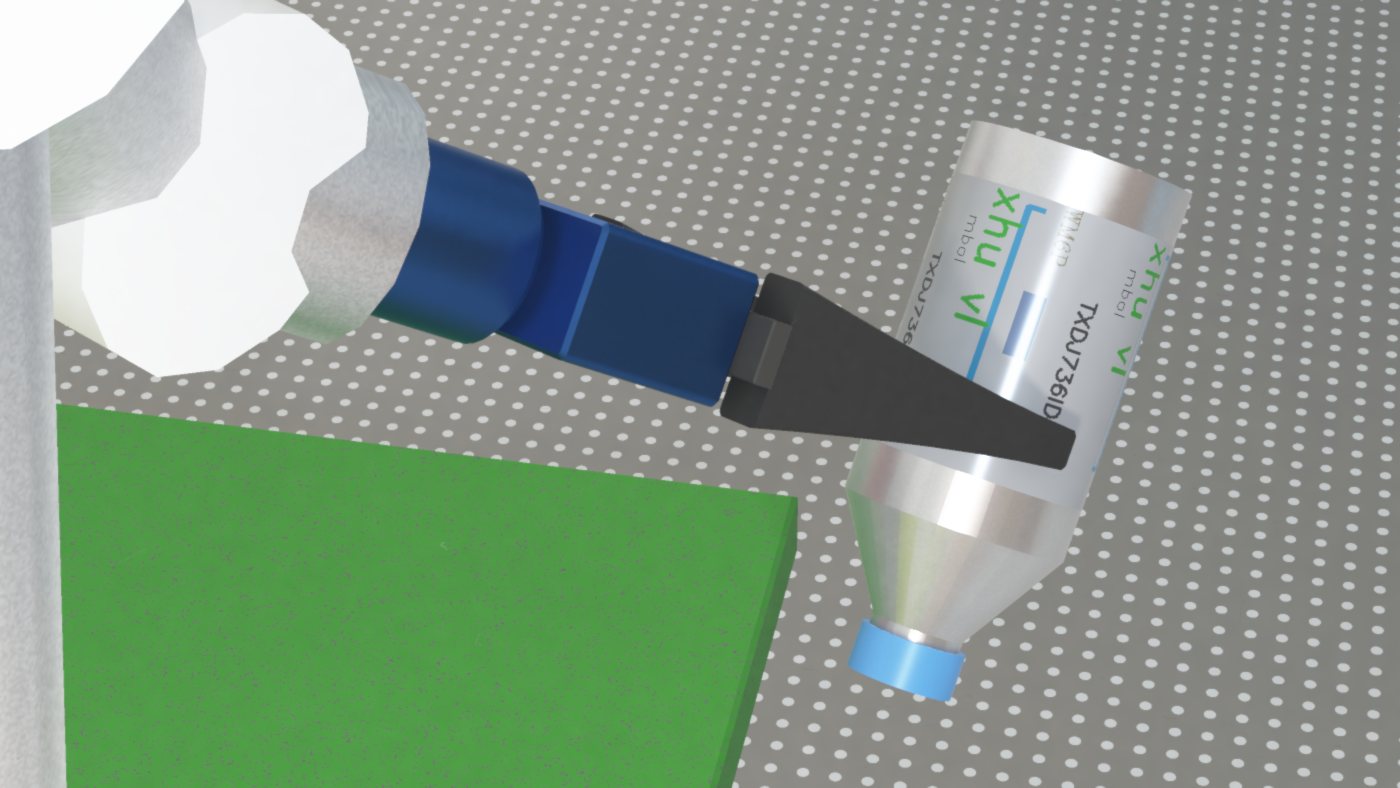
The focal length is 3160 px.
Of point (x=266, y=37) and the bottle located at (x=1032, y=334), which one is farther from the camera?
[a] the bottle located at (x=1032, y=334)
[b] point (x=266, y=37)
a
Find the depth of point (x=8, y=203).
[a] 49.3 cm
[b] 98.1 cm
a
What's the camera's distance to point (x=1334, y=398)?
[a] 424.2 cm
[b] 148.7 cm
[c] 251.2 cm
[d] 88.1 cm
c
